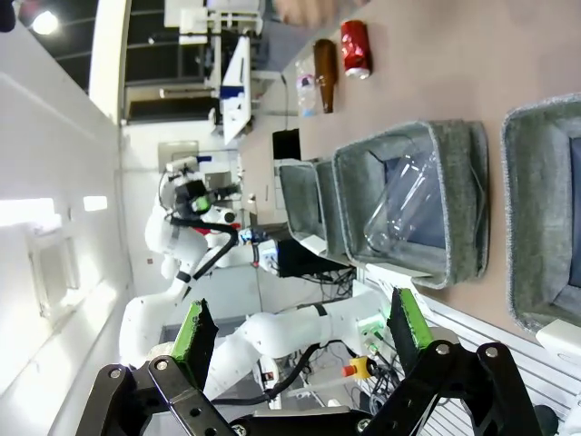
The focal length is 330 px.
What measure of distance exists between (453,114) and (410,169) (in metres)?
0.13

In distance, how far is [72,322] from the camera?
2.44 metres

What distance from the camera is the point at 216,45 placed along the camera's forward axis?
391.6 cm

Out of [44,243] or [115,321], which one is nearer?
[44,243]

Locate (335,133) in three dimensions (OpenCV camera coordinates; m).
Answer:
(0.116, -0.236, 0.835)

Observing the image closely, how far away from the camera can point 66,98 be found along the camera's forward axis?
273.0cm

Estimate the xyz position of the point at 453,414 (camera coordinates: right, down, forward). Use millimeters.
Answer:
(395, 463, 644)

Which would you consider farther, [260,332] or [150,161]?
[150,161]

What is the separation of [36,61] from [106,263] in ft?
8.33

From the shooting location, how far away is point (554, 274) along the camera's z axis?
288mm

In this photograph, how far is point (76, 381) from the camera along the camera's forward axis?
220.2 cm

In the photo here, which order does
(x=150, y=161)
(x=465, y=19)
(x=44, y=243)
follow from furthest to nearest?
(x=150, y=161) > (x=44, y=243) > (x=465, y=19)

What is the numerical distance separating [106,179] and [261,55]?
268.1cm

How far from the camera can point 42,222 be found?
218.6 cm

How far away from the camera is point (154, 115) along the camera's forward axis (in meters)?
4.73

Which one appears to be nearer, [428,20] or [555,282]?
[555,282]

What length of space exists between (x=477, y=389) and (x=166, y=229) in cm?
80.6

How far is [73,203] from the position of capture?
2.87m

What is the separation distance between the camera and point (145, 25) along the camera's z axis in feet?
13.15

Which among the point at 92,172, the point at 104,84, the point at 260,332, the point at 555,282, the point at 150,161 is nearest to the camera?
the point at 555,282

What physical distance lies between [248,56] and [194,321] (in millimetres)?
1918

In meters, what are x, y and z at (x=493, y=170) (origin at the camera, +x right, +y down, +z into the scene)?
(0.272, -0.072, 0.384)

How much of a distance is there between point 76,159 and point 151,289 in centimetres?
267.8
